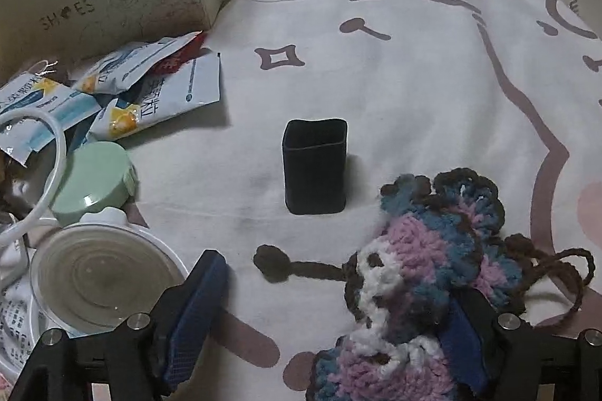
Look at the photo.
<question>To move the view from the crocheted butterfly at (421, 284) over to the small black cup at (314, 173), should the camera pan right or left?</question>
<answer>left</answer>
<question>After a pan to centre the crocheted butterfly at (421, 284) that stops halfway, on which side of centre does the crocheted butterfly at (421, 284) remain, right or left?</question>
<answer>right</answer>
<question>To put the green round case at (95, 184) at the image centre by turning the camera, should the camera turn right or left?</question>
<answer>left</answer>
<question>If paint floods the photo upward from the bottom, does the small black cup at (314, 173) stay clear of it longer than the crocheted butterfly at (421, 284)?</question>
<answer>yes</answer>
